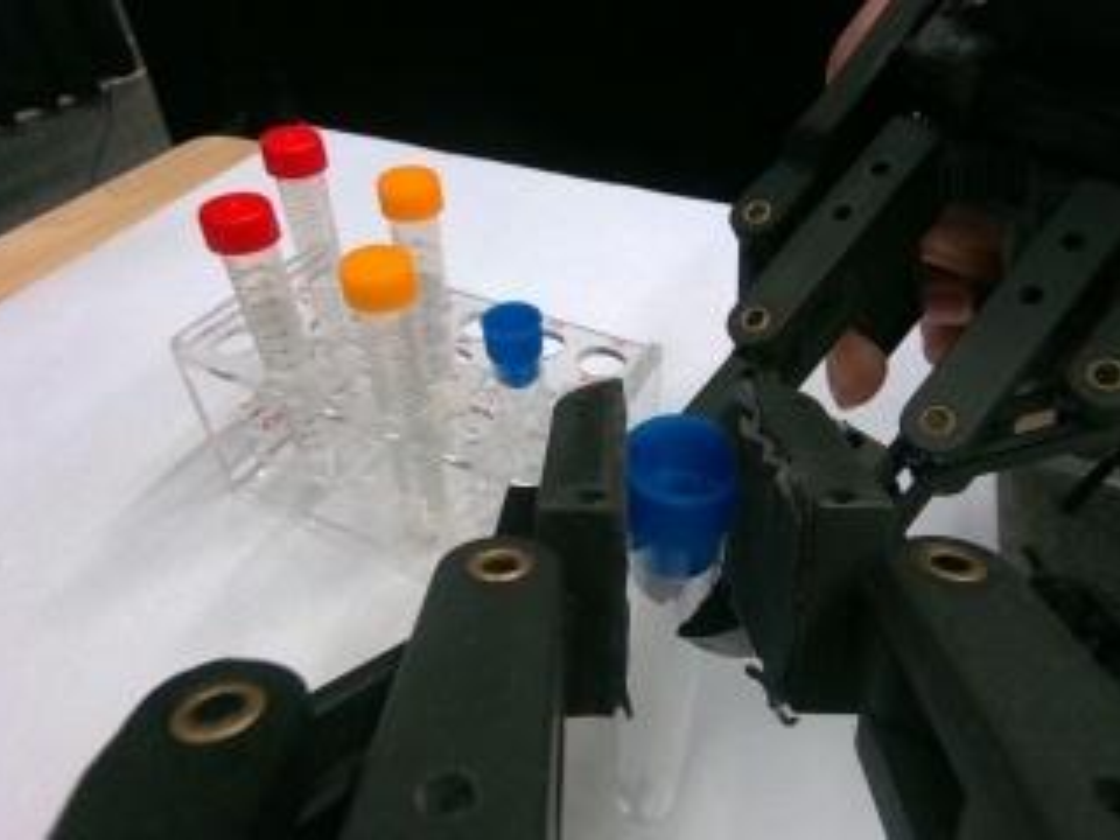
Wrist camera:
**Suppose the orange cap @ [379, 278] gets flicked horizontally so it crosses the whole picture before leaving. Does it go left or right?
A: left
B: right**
B

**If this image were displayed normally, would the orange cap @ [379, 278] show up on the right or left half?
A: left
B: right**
A

